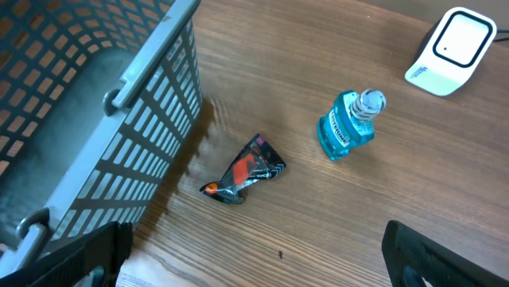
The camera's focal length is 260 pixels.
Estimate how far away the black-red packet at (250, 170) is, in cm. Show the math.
Actual size ≈ 12.5 cm
Edges: (219, 200), (273, 149)
Size in pixels = √((273 - 219)² + (200 - 149)²) = 74 px
Depth = focal length × actual size / size in pixels = 260 × 12.5 / 74 = 43.9 cm
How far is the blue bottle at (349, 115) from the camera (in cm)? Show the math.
Actual size ≈ 7.1 cm
Edges: (338, 97), (365, 142)
Size in pixels = √((365 - 338)² + (142 - 97)²) = 52 px
Depth = focal length × actual size / size in pixels = 260 × 7.1 / 52 = 35.5 cm
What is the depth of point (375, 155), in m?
0.464
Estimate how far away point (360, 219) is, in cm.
43.4
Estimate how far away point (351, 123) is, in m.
0.338
